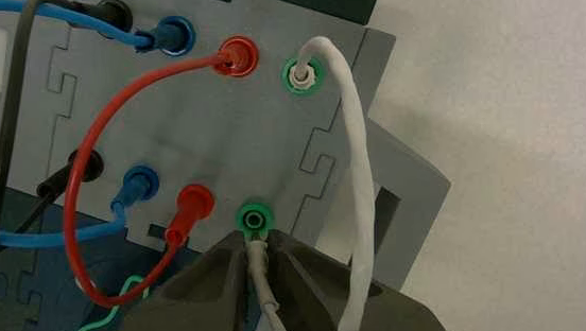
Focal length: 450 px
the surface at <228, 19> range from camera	151 mm
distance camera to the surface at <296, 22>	151 mm
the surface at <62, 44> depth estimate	153 mm
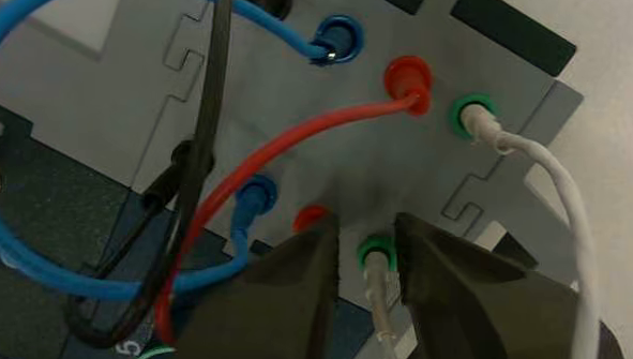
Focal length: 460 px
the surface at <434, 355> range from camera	111 mm
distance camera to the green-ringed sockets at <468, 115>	132 mm
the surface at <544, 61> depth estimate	127 mm
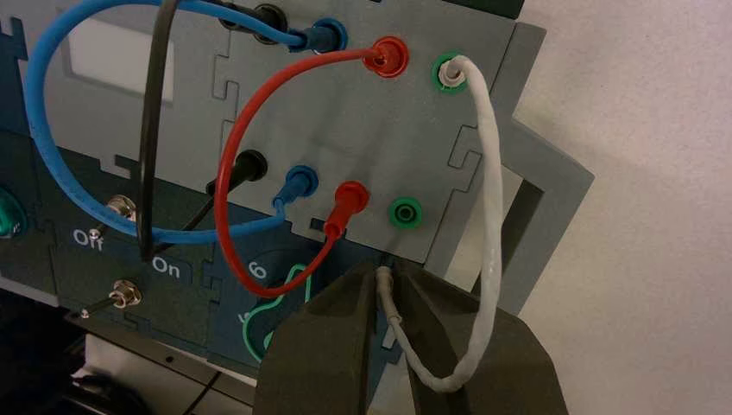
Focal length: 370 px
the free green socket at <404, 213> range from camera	154 mm
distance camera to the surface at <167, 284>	198 mm
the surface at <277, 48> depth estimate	137 mm
